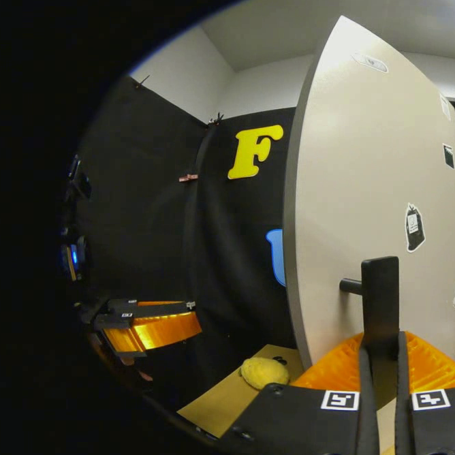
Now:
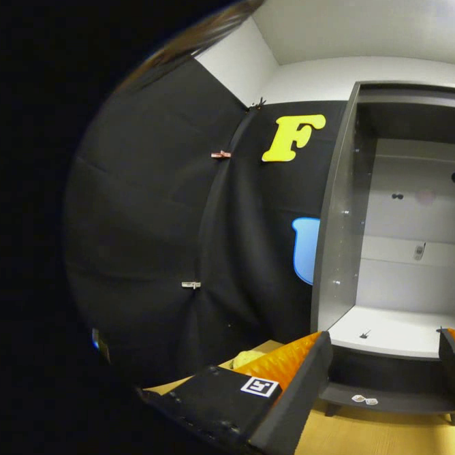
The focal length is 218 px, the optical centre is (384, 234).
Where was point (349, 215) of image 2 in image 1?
hidden
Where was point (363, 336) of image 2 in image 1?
hidden
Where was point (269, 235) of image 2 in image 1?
[247, 249]
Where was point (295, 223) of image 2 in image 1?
[268, 235]
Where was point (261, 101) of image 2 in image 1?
[218, 117]
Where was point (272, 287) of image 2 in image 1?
[259, 296]
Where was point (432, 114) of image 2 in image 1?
hidden
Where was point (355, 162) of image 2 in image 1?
hidden
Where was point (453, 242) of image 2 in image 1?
hidden
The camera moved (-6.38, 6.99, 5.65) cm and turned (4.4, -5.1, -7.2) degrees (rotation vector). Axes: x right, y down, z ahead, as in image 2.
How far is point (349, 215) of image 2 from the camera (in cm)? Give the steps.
In image 1: hidden, so can't triangulate
Depth by eye ≈ 50.7 cm
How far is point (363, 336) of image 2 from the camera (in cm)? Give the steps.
In image 1: hidden, so can't triangulate
Depth by eye ≈ 41.0 cm
